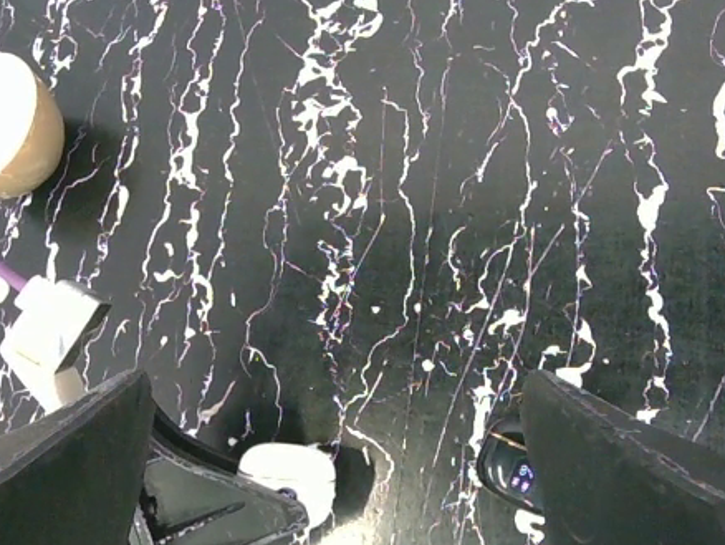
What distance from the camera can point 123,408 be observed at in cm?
12.8

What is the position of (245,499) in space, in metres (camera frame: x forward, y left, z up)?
(0.328, 0.060, -0.117)

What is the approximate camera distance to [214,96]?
0.497 meters

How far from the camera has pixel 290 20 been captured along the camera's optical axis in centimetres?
49.4

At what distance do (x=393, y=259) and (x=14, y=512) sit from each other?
1.112 ft

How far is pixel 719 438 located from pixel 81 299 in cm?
32.9

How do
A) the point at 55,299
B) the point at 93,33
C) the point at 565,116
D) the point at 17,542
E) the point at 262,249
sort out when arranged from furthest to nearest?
the point at 93,33 → the point at 262,249 → the point at 565,116 → the point at 55,299 → the point at 17,542

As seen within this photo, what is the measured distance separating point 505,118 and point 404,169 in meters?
0.071

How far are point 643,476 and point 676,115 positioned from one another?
1.150 ft

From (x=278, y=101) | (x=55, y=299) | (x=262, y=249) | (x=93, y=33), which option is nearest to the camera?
(x=55, y=299)

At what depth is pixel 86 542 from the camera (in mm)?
108

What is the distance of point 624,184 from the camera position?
0.383 m

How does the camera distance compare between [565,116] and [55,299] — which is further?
[565,116]

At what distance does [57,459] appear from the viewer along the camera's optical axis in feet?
0.321

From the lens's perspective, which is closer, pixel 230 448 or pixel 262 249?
pixel 230 448

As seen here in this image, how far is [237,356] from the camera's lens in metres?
0.429

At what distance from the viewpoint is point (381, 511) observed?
37.3cm

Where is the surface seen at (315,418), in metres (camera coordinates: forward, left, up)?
(0.401, 0.030, -0.091)

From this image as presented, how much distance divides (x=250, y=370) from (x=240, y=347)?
1.8cm

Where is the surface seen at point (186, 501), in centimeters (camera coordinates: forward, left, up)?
(31.9, 8.9, -11.6)

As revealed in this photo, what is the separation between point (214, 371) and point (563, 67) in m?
0.299

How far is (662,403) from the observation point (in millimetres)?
344

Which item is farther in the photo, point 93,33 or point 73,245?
point 93,33
